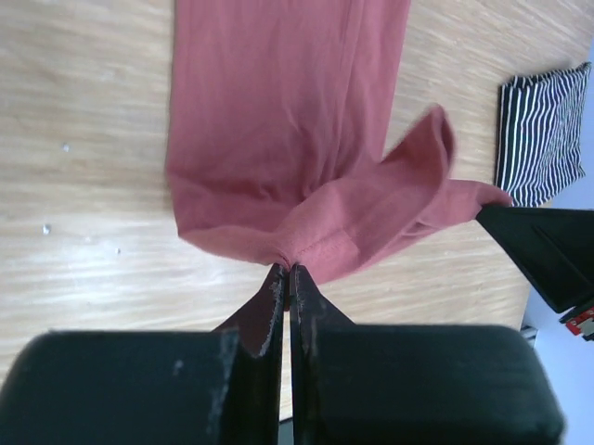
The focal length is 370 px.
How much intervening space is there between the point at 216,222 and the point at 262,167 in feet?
0.200

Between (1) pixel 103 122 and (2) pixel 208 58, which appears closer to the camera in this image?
(1) pixel 103 122

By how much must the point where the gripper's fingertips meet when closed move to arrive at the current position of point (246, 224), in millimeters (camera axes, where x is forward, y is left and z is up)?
(143, 38, 18)

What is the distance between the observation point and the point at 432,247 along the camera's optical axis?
459 mm

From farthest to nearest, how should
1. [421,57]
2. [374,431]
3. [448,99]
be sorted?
[448,99] → [421,57] → [374,431]

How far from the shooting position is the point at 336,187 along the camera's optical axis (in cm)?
18.6

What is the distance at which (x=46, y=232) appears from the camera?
234 mm

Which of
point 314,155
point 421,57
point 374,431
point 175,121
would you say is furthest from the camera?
point 421,57

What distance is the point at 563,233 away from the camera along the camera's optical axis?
21.5 cm

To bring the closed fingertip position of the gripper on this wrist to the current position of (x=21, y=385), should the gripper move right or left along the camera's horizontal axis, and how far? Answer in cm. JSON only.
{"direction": "left", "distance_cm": 2.0}

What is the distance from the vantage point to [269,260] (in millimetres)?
165

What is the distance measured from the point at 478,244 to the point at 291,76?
1.211ft

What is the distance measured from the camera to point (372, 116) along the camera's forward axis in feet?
1.175

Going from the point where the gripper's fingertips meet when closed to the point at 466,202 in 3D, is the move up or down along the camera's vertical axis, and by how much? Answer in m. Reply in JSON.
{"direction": "up", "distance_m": 0.032}

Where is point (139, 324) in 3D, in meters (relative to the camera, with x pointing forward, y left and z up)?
(0.281, 0.123, -0.077)

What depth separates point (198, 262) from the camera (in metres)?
0.295

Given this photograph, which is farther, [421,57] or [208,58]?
[421,57]

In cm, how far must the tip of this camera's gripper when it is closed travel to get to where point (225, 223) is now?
14.6

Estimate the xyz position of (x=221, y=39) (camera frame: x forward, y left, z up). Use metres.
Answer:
(0.266, 0.056, 0.136)

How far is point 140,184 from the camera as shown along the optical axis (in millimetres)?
259

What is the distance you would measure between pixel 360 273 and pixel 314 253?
9.33 inches

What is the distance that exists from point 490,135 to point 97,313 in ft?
1.592

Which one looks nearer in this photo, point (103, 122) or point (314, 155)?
point (103, 122)

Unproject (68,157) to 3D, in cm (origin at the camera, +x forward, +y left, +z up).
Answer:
(23.1, 14.7, 4.3)

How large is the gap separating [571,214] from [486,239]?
334 mm

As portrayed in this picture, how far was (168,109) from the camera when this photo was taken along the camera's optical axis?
25.8 centimetres
